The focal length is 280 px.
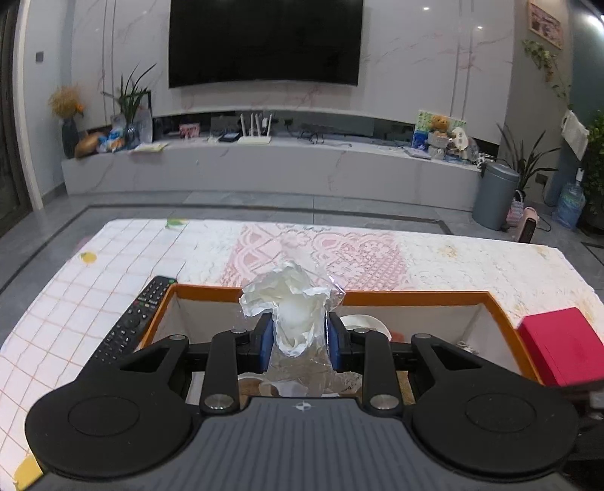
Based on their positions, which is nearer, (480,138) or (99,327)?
(99,327)

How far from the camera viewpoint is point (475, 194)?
161.1 centimetres

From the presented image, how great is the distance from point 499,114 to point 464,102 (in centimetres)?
32.1

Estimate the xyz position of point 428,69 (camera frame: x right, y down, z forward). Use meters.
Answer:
(0.797, -1.190, 1.402)

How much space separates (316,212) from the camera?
1.518 m

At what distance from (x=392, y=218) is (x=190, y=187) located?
126.1 centimetres

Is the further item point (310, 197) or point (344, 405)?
point (310, 197)

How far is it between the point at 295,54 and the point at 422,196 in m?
1.183

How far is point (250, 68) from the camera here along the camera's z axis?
4.588ft

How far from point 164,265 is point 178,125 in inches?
68.00

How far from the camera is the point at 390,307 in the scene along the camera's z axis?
0.235 metres

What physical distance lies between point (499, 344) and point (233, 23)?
6.164 feet

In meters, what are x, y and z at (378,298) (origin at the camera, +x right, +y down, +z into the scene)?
(0.063, 0.038, 0.230)

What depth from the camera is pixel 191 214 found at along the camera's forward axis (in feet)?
4.759

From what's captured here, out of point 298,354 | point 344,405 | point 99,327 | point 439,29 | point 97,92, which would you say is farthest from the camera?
point 97,92

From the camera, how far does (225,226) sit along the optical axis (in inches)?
20.67

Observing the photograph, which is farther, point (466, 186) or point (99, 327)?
point (466, 186)

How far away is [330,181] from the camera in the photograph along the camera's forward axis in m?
1.641

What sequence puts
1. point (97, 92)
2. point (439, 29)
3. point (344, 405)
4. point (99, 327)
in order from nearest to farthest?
point (344, 405)
point (99, 327)
point (439, 29)
point (97, 92)

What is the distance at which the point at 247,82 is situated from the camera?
151.4 cm

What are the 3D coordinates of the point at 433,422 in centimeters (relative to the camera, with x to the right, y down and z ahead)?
(3.0, 3.9, 5.2)

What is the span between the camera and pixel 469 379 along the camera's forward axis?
6.4 cm

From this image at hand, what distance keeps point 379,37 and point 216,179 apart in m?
1.376
